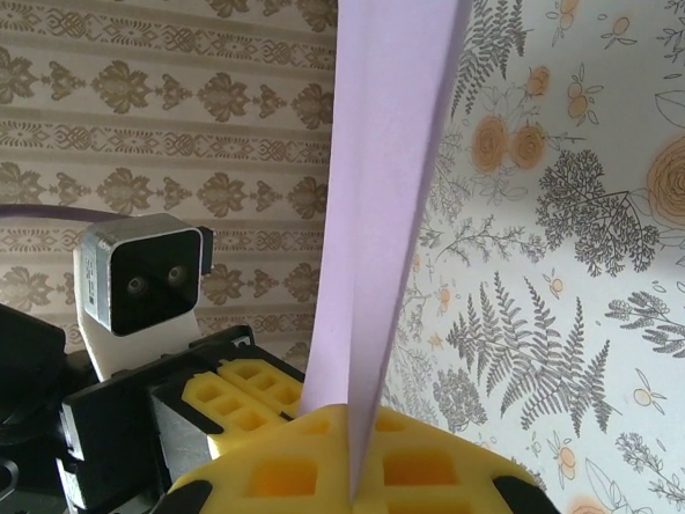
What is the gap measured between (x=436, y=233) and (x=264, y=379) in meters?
0.246

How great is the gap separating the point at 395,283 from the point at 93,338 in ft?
0.559

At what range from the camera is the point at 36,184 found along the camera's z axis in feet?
1.979

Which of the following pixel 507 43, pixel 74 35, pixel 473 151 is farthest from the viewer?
pixel 74 35

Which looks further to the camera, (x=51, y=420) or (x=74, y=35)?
(x=74, y=35)

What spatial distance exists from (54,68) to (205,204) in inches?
10.02

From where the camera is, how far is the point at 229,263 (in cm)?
71.1

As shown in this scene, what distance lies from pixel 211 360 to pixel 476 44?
294mm

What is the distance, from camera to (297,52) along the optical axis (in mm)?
669

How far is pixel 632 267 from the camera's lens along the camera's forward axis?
8.69 inches

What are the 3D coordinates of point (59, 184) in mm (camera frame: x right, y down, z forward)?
(-385, -98, 611)

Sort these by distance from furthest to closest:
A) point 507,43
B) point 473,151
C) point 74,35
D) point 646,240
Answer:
1. point 74,35
2. point 473,151
3. point 507,43
4. point 646,240

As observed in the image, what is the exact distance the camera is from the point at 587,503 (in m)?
0.249

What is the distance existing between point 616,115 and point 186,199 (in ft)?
1.891

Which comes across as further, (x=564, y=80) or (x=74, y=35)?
(x=74, y=35)

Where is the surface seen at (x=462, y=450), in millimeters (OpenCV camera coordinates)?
(18, 30, 69)

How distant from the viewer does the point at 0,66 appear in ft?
1.845

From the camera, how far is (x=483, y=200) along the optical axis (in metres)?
0.333

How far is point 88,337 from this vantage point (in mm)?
189

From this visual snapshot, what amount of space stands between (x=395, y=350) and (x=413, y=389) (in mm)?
51

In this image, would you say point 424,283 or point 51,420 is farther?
point 424,283

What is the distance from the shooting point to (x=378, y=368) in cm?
6.8

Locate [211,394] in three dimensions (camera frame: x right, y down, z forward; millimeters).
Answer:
(-52, 55, 181)
